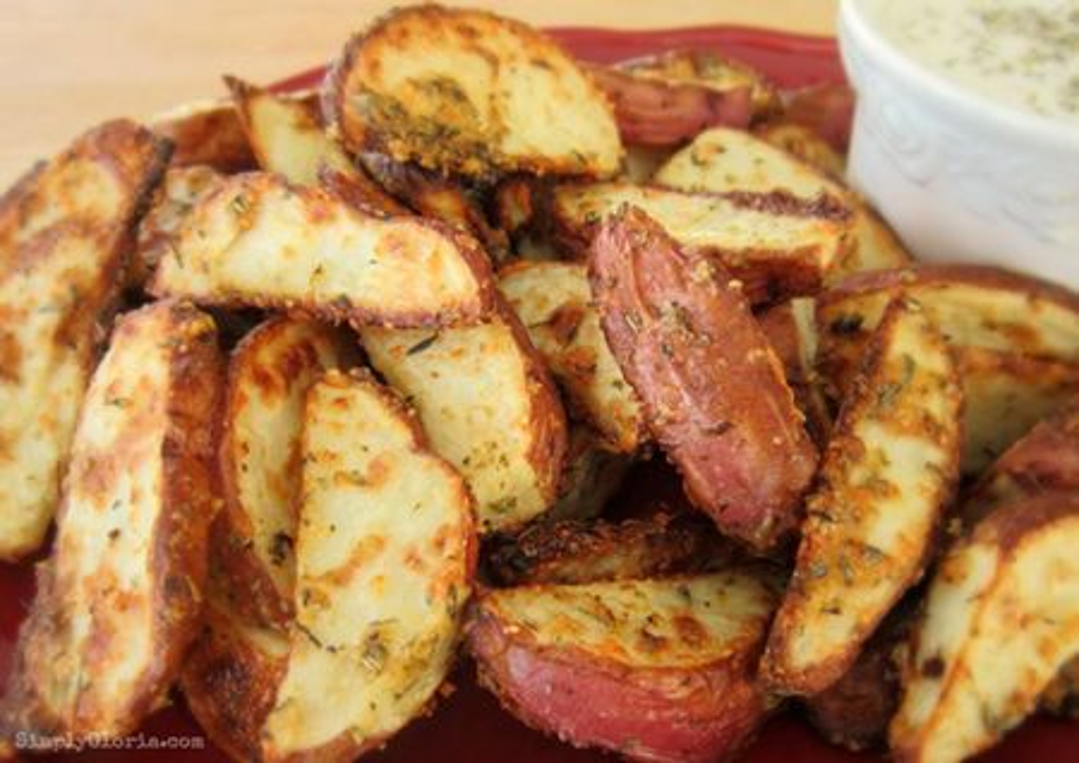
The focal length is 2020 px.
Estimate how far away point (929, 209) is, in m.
0.417
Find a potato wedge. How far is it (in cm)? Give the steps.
Position in the image: (871, 505)
Endpoints: (804, 692), (933, 327)
Size in the image = √((933 − 804)² + (692 − 327)²) = 387 px
Real size ≈ 6.4 cm
Depth = focal length × real size / size in the image = 2020 × 6.4 / 387 = 33.4 cm
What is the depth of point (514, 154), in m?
0.388
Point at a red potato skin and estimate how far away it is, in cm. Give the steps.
Position in the image: (703, 380)
Endpoints: (617, 214), (787, 536)
Size in the image = √((787 − 617)² + (536 − 214)²) = 364 px
Real size ≈ 5.9 cm
Depth = focal length × real size / size in the image = 2020 × 5.9 / 364 = 32.7 cm
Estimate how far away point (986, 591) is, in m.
0.326
